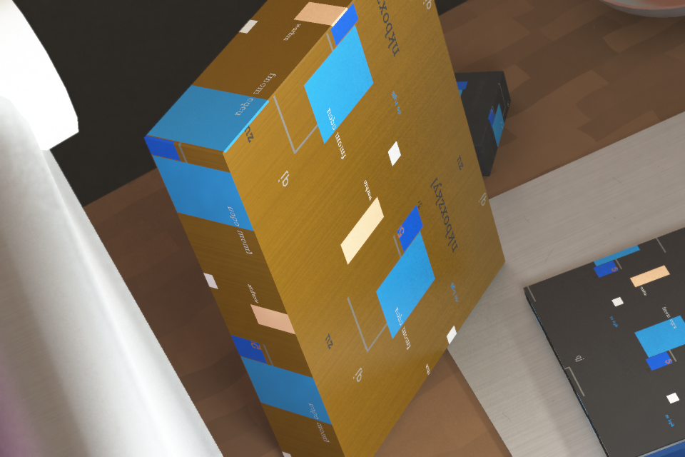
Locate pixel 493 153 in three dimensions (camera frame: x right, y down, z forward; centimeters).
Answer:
(10.8, -5.4, 121.5)

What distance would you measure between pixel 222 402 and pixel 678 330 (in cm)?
29.8

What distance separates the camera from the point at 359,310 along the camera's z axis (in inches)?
39.10

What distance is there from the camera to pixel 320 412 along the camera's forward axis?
0.99 m

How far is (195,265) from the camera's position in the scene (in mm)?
1219

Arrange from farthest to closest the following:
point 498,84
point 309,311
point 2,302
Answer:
point 498,84, point 309,311, point 2,302

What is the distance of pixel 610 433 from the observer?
99.4 centimetres

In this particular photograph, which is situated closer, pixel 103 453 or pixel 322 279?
pixel 103 453

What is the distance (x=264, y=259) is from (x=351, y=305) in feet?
0.32

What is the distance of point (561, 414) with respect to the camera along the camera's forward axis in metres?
1.03

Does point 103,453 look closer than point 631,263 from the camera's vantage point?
Yes

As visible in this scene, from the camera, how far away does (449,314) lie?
1.08m

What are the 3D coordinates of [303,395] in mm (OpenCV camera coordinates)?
(-23, 97, 986)

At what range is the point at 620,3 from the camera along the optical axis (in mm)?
1297

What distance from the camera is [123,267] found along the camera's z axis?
123.9cm

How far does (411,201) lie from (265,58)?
0.516ft

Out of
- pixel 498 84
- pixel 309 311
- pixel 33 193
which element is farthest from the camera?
pixel 498 84

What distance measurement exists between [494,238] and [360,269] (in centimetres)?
15.8

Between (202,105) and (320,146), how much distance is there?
7.4 cm

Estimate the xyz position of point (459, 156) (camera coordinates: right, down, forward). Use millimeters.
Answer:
(73, -45, 1055)

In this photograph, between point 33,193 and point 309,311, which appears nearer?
point 33,193

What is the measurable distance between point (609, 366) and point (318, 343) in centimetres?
19.0

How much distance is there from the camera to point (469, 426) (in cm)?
104.1
